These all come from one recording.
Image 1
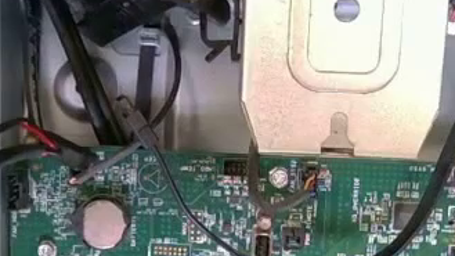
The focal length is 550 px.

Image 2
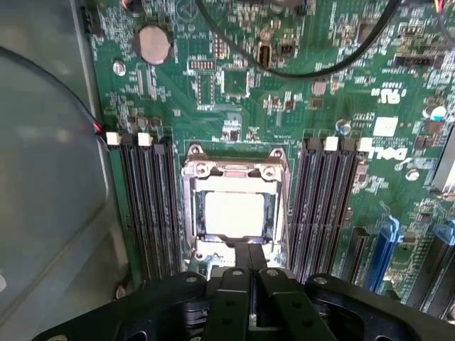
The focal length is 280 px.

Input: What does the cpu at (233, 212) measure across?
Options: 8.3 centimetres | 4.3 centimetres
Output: 4.3 centimetres
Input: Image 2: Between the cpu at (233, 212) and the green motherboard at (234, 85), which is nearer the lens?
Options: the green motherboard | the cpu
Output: the green motherboard
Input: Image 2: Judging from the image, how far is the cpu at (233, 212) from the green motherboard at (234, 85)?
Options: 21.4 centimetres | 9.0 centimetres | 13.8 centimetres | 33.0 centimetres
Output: 9.0 centimetres
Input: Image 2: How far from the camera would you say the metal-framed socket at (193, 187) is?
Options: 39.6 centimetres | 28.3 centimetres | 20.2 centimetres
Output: 20.2 centimetres
